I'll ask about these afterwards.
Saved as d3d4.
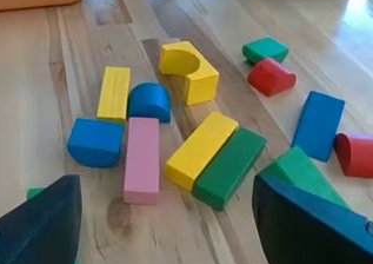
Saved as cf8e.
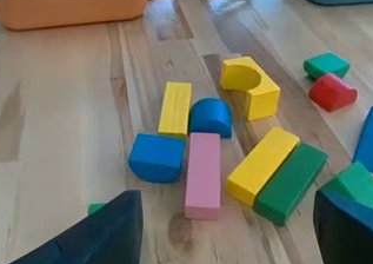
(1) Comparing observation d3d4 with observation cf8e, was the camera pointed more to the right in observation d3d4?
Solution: Yes.
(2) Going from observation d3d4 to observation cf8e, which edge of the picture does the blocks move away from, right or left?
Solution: Left.
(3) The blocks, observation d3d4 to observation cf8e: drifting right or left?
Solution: Right.
